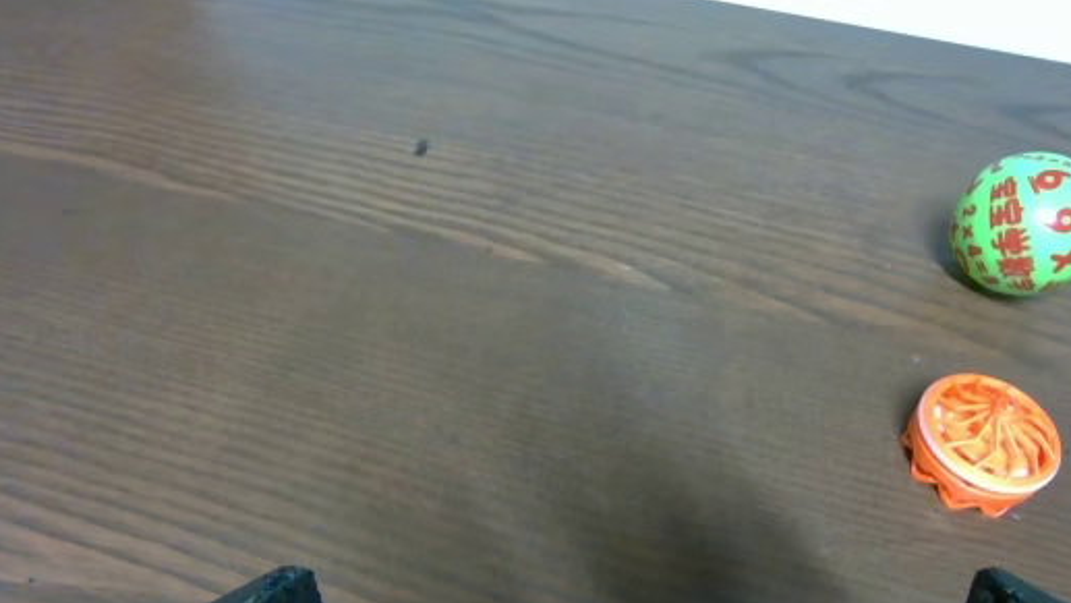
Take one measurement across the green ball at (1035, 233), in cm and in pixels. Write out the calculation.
Physical size ~ 6.2 cm
Opposite edges: (999, 161), (1061, 285)
Size in pixels = sqrt((1061 - 999)**2 + (285 - 161)**2) = 139 px
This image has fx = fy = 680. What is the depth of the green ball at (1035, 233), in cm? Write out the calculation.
Depth = focal length * physical size / size in pixels = 680 * 6.2 / 139 = 30.3 cm
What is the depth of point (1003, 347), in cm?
30.9
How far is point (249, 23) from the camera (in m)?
0.450
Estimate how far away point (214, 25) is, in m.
0.447
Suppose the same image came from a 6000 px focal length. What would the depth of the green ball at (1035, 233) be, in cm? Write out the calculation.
Depth = focal length * physical size / size in pixels = 6000 * 6.2 / 139 = 267.6 cm
